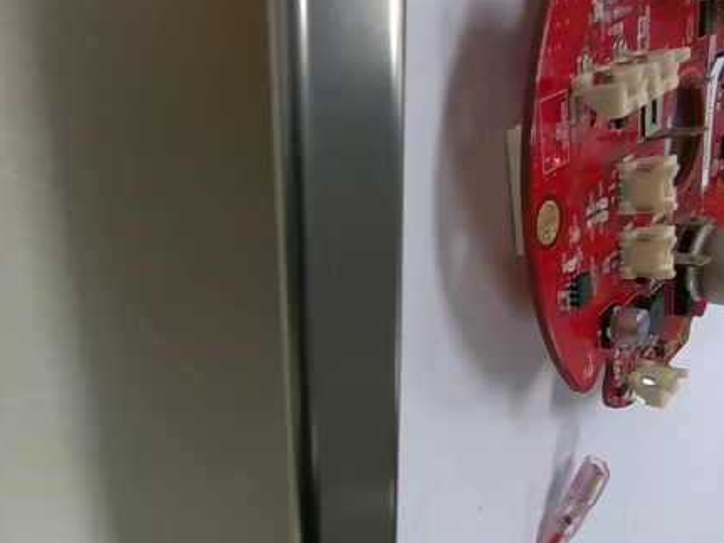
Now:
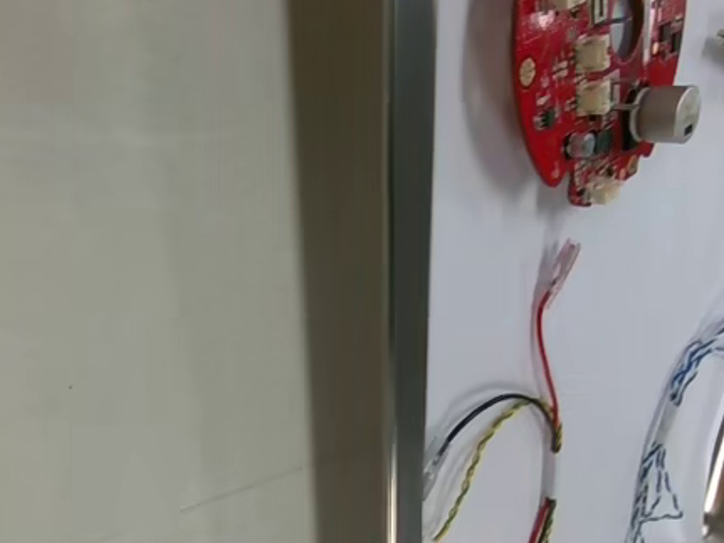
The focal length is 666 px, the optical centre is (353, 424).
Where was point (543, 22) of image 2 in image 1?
moved
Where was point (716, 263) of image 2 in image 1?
out of view
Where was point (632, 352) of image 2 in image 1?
out of view
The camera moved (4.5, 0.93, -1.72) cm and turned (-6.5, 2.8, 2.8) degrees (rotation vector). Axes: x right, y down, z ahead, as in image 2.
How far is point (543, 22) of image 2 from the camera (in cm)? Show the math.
In image 1: it moved, so can't triangulate
Estimated depth ≈ 16.8 cm
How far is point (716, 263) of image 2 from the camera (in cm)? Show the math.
In image 1: out of view, so can't triangulate
Estimated depth ≈ 28.7 cm
